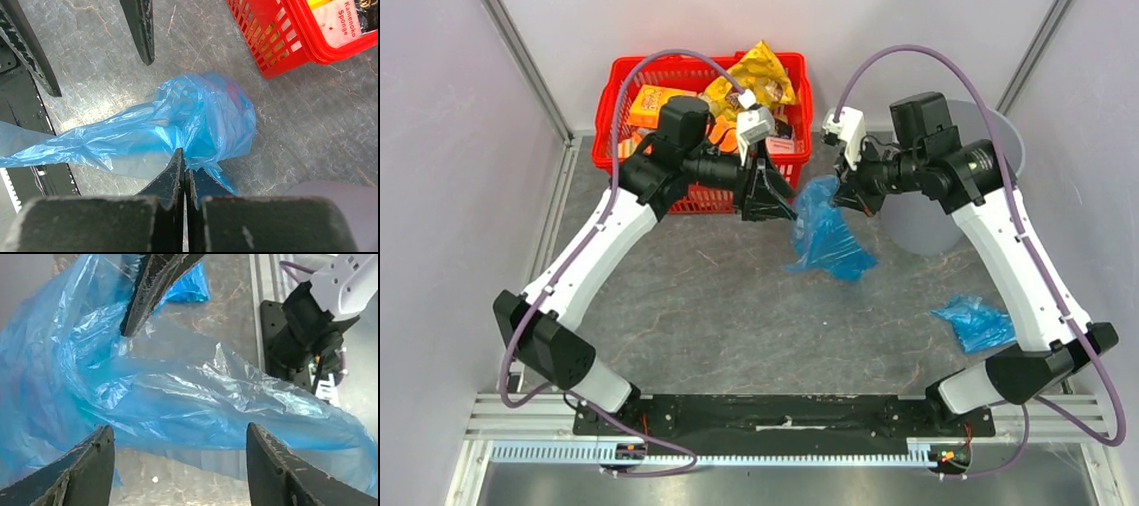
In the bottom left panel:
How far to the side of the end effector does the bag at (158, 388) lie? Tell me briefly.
Estimate: 0.9 centimeters left.

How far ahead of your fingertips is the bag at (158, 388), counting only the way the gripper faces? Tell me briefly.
I'd say 2.9 centimeters.

